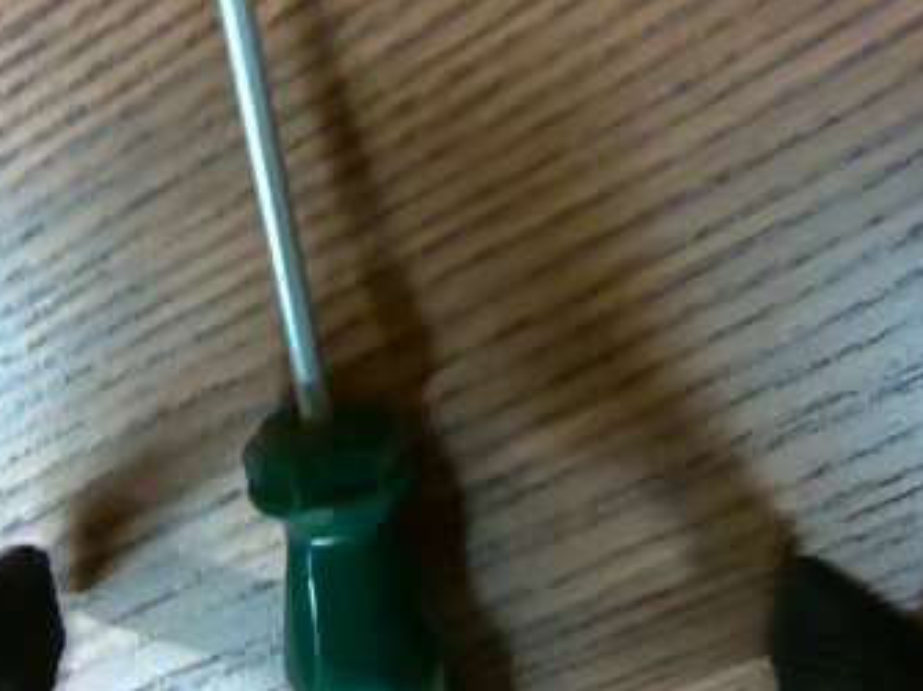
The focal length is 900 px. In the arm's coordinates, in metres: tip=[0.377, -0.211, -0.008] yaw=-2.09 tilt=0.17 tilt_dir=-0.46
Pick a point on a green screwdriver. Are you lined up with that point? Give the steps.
Green screwdriver: at (332, 450)
Spot straight below the gripper: (411, 595)
Offset right in the image ≈ -0.008 m
Offset up in the image ≈ 0.020 m
Image right, in the arm's axes = (cos(yaw), sin(yaw)) = (cos(-2.09), sin(-2.09)) = (-0.496, -0.868)
Image up, in the arm's axes = (-sin(yaw), cos(yaw)) = (0.868, -0.496)
Move = offset right × image right + offset up × image up = -0.008 × (-0.496, -0.868) + 0.020 × (0.868, -0.496) = (0.021, -0.003) m
Target = tip + move = (0.377, -0.211) + (0.021, -0.003) = (0.398, -0.214) m
Distance to move = √(0.021² + (-0.003)²) = 0.021 m
Lined up (within 0.02 m)? 0.021 ≥ 0.02, so no
